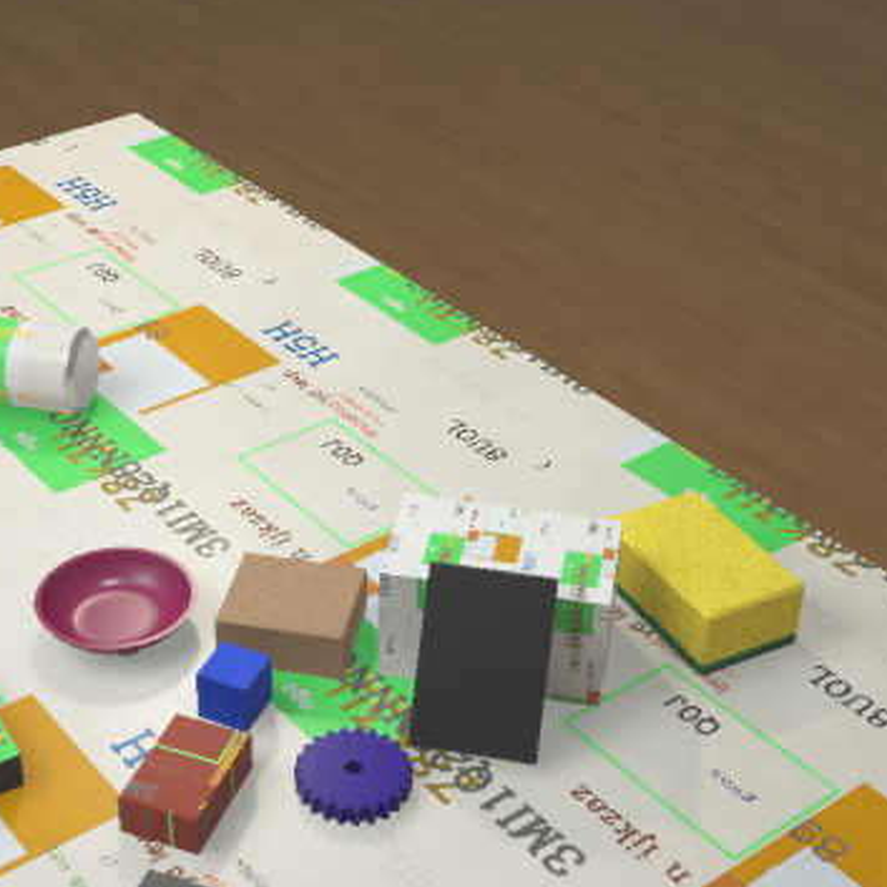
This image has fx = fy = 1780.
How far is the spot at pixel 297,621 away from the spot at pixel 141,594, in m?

0.100 m

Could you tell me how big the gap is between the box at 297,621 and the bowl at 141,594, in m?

0.016 m

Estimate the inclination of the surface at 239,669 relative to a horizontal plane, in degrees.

1°

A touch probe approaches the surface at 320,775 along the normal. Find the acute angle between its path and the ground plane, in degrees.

90°

